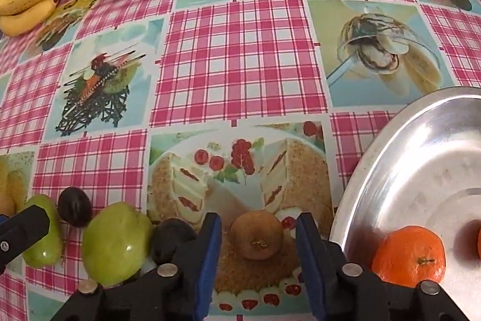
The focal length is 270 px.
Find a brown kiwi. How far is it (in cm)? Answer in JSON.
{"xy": [256, 231], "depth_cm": 12.1}
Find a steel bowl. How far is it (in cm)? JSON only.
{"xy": [460, 157], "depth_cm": 14.2}
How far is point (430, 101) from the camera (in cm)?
12.6
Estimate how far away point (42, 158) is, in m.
0.175
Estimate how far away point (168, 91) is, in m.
0.184
